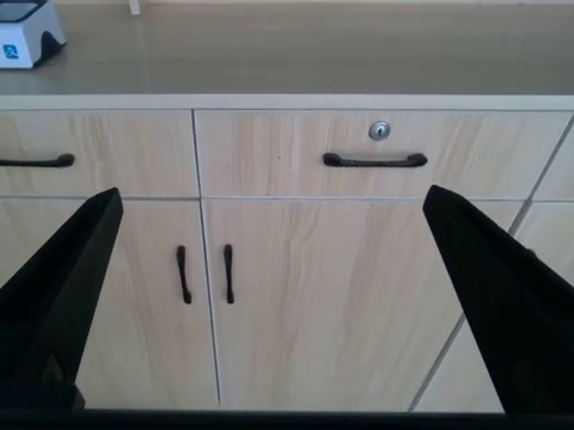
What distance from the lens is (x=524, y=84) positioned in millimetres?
512

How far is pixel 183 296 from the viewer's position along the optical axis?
0.696 m

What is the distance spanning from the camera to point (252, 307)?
71.6 cm

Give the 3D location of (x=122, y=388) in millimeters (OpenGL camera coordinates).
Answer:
(-403, -429, -929)

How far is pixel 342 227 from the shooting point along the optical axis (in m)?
0.603

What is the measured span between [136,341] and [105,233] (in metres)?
0.770

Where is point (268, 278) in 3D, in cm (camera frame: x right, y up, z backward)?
(-3.2, -11.0, -66.8)

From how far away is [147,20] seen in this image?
2.189 ft

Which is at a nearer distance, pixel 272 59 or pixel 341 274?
pixel 272 59

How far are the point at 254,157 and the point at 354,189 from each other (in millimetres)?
148

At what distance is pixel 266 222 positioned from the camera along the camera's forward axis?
583 mm

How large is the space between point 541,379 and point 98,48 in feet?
2.138

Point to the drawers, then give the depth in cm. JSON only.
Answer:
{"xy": [22, 151], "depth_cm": 47.8}

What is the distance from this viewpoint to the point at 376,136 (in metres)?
0.503

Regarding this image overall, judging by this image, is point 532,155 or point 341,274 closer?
point 532,155

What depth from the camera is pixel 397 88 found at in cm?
49.2

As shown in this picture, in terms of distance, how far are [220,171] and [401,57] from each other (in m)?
0.301

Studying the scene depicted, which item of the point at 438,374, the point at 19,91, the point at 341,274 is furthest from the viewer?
the point at 438,374
